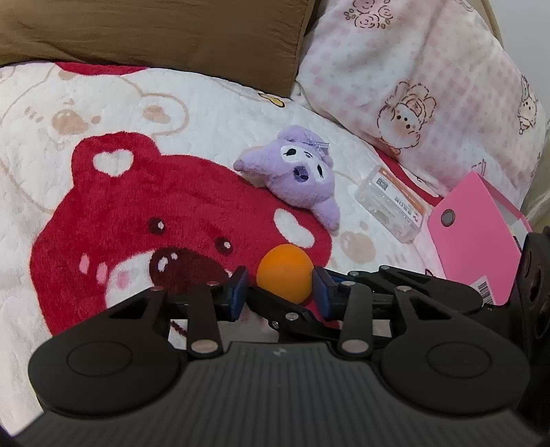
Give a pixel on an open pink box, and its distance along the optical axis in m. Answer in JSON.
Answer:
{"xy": [474, 234], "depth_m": 0.254}

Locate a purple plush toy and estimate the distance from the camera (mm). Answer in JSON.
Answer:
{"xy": [303, 179], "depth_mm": 224}

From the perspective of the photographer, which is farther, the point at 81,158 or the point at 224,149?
the point at 224,149

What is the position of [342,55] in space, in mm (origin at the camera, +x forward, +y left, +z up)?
(321, -96, 231)

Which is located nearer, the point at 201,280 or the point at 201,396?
the point at 201,396

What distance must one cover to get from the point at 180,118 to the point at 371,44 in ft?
0.96

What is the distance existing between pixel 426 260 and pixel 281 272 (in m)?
0.23

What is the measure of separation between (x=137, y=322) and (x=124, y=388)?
0.03 metres

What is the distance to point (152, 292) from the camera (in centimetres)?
8.8

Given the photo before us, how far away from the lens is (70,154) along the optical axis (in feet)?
0.53

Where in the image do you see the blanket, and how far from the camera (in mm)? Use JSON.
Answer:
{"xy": [102, 213], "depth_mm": 149}

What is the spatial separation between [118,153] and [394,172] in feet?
1.24

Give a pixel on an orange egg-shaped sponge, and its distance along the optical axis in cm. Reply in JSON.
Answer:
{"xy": [285, 273], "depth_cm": 15.6}

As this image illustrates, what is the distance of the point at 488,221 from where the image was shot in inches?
9.31

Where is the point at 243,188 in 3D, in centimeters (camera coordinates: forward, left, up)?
(22.1, 2.9, 2.0)

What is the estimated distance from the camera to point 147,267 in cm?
14.3

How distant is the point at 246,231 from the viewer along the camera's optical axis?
0.642ft

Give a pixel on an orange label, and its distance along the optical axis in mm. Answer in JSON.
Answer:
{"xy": [404, 192], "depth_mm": 292}

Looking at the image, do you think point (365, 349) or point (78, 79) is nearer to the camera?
point (365, 349)

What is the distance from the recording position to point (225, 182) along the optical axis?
0.707ft

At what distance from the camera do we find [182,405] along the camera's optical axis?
0.130 feet

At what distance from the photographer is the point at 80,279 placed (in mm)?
115
